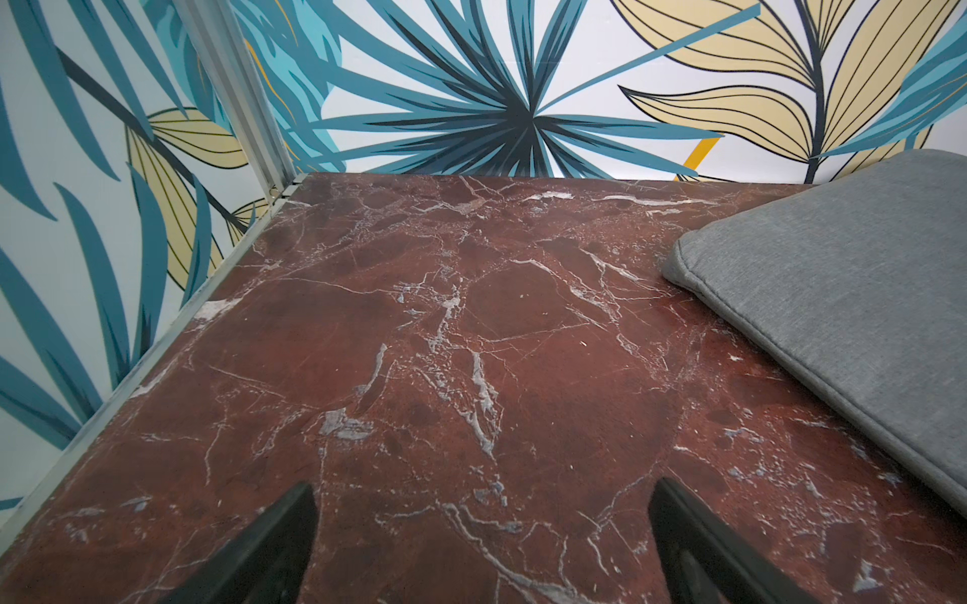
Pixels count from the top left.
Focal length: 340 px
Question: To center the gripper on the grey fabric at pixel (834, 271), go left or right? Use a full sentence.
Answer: For alignment with the grey fabric at pixel (834, 271), the direction of travel is right.

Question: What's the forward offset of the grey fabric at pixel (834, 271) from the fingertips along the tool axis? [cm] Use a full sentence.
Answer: In the gripper's forward direction, the gap from the tips to the grey fabric at pixel (834, 271) measures 15.1 cm.

